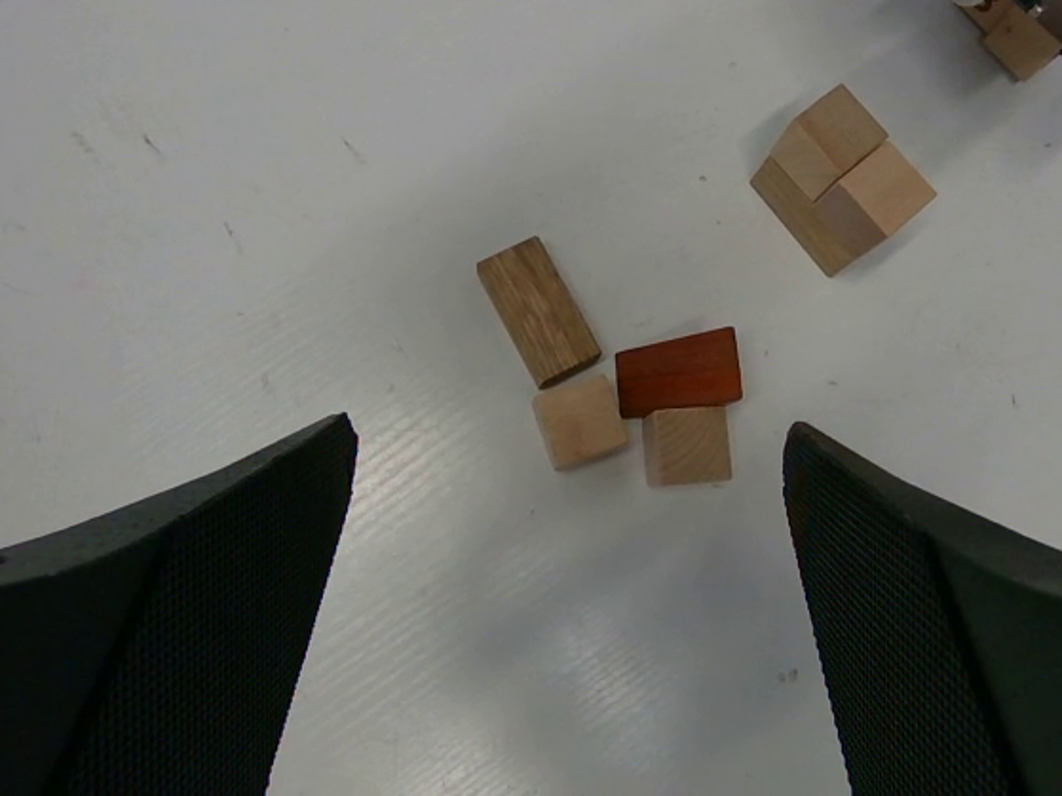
<question>Check this for me: is the tan cube seen at [582, 424] narrower than 2 cm? Format: JSON</question>
<answer>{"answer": false}</answer>
<question>Which way should someone move the reddish-brown block seen at [692, 369] so it appears centred left-to-right in the photo, with the camera unchanged? Format: JSON</question>
<answer>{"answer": "left"}</answer>
<question>Along the camera's axes, how far is it from the tan cube seen at [582, 424] to the reddish-brown block seen at [692, 369] in each of left/right, up/down and forward/back? Give it in cm. Use signs: + is right and up and forward. Format: JSON</question>
<answer>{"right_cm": 4.5, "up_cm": 2.1, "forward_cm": 1.0}</answer>
